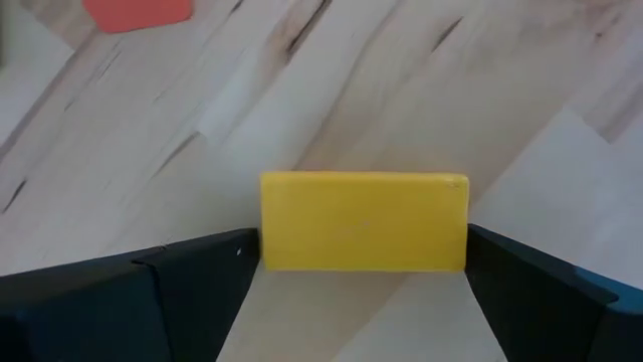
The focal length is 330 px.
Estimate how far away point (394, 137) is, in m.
0.091
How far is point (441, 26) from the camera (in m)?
0.087
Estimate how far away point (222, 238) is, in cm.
8.0
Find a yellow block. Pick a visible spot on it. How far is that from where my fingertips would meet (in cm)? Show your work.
Where the fingertips would meet: at (354, 241), depth ≈ 11.0 cm
Yellow block: at (364, 221), depth ≈ 8.3 cm
Forward = object depth − fingertip depth = 8.3 − 11.0 = -2.7 cm
Right of the fingertips ≈ 0.0 cm
Down from the fingertips ≈ -1.0 cm
Distance = √(forward² + right² + down²) = √((-2.7)² + 0.0² + (-1.0)²) = 2.9 cm
